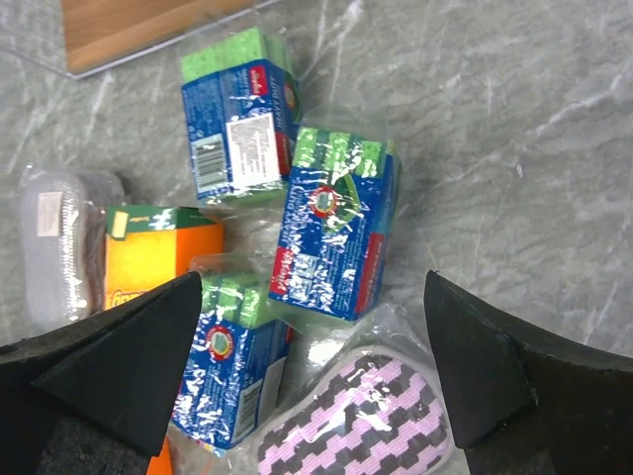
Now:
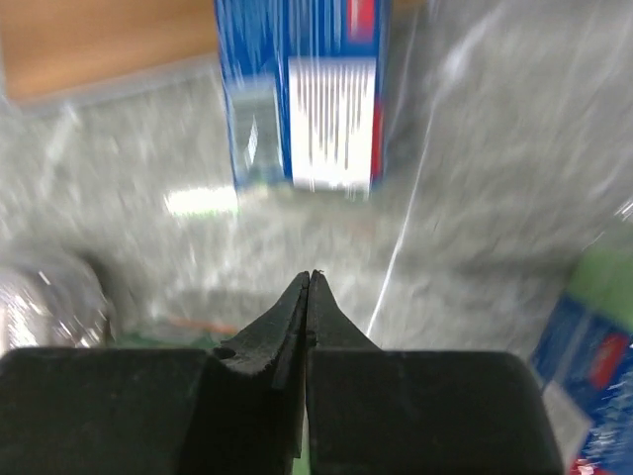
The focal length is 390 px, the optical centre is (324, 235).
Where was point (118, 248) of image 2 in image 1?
[137, 166]
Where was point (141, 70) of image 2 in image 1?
[153, 38]
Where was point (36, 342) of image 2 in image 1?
[79, 215]
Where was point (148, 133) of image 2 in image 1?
[158, 82]
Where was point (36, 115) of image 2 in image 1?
[84, 80]
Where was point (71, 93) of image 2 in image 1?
[107, 59]
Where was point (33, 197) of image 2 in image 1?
[81, 138]
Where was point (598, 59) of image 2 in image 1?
out of view
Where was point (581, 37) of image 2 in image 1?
out of view
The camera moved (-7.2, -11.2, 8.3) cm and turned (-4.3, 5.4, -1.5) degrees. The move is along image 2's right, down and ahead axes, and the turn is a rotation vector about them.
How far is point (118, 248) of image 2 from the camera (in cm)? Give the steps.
Same point in image 1: (137, 166)
Lens distortion: small
With the camera's turn undone = (137, 166) rotated by (4.3, -5.4, 1.5) degrees = (88, 125)
Disparity in y = 125 - 248 = -123 px
Pixels from centre = 125 - 235 = -110 px
Depth = (focal length × move down - pixels from centre × move ahead) / disparity = (390 × (-11.2) - (-110) × 8.3) / (-123) = (-4368 - (-913)) / (-123) = -3455 / (-123) = 28.1 cm
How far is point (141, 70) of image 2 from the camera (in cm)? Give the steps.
Same point in image 1: (153, 38)
Lens distortion: small
With the camera's turn undone = (153, 38) rotated by (4.3, -5.4, 1.5) degrees = (104, -17)
Disparity in y = -17 - 70 = -87 px
Pixels from centre = -17 - 235 = -252 px
Depth = (focal length × move down - pixels from centre × move ahead) / disparity = (390 × (-11.2) - (-252) × 8.3) / (-87) = (-4368 - (-2091.6)) / (-87) = -2276.4 / (-87) = 26.2 cm
